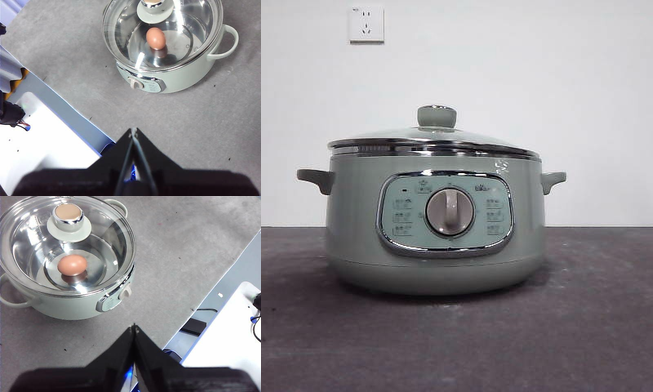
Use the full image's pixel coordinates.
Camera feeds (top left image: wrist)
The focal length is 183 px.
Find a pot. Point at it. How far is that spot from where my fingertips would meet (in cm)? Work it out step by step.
Where the fingertips would meet: at (133, 132), depth ≈ 13.4 cm
Pot: at (171, 78), depth ≈ 36.1 cm
Forward = object depth - fingertip depth = 36.1 - 13.4 = 22.7 cm
Right of the fingertips ≈ 7.4 cm
Down from the fingertips ≈ -6.4 cm
Distance = √(forward² + right² + down²) = √(22.7² + 7.4² + (-6.4)²) = 24.7 cm
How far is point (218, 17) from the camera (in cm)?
34.1
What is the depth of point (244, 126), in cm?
40.0
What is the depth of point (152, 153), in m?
0.092
